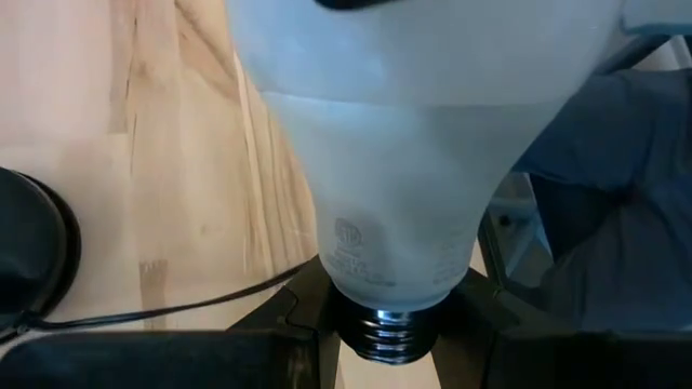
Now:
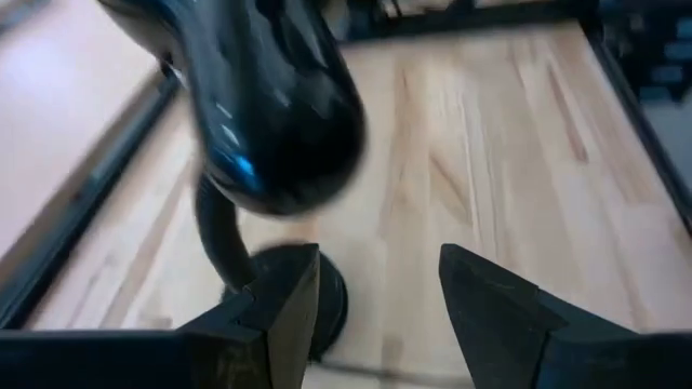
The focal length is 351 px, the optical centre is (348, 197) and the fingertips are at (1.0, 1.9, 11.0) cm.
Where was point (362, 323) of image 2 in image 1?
[105, 259]
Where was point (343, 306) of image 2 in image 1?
[70, 242]
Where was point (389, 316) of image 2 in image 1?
[143, 236]
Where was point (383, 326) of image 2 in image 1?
[136, 253]
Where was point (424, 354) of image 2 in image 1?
[195, 272]
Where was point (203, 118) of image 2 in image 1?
out of view
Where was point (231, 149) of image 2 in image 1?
out of view
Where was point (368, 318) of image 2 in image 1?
[112, 250]
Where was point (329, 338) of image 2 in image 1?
[53, 290]
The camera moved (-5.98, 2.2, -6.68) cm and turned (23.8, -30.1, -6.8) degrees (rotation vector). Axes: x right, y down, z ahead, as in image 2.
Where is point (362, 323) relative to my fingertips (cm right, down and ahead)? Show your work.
In image 1: (105, 259)
Lens distortion: small
Without the rotation = (105, 259) rotated by (-23.8, 30.1, 6.8) degrees = (292, 384)
Parallax in x = 292 - 362 = -70 px
Pixels from centre = 292 - 348 = -56 px
Depth = (focal length * move right - pixels from centre * move ahead) / parallax = (351 * (-5.98) - (-56) * (-6.68)) / (-70) = (-2098.98 - 374.08) / (-70) = -2473.06 / (-70) = 35.3 cm
Right of the camera = (x - centre x) * depth / focal length = (362 - 348) * 35.3 / 351 = 1.4 cm
Down from the camera = (y - centre y) * depth / focal length = (323 - 197) * 35.3 / 351 = 12.7 cm
Offset = (right, down, depth) - fingertips = (1.4, 12.7, 35.3) - (1.0, 1.9, 11.0) = (0.4, 10.8, 24.3) cm
Is that point where the fingertips would close? no
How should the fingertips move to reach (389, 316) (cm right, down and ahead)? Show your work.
In image 1: (143, 236)
Lens distortion: small
Without the rotation = (143, 236) rotated by (-23.8, 30.1, 6.8) degrees = (326, 370)
Parallax in x = 326 - 389 = -63 px
Pixels from centre = 326 - 348 = -22 px
Depth = (focal length * move right - pixels from centre * move ahead) / parallax = (351 * (-5.98) - (-22) * (-6.68)) / (-63) = (-2098.98 - 146.96) / (-63) = -2245.94 / (-63) = 35.6 cm
Right of the camera = (x - centre x) * depth / focal length = (389 - 348) * 35.6 / 351 = 4.2 cm
Down from the camera = (y - centre y) * depth / focal length = (316 - 197) * 35.6 / 351 = 12.1 cm
Offset = (right, down, depth) - fingertips = (4.2, 12.1, 35.6) - (1.0, 1.9, 11.0) = (3.2, 10.2, 24.6) cm
Is that point where the fingertips would close? no
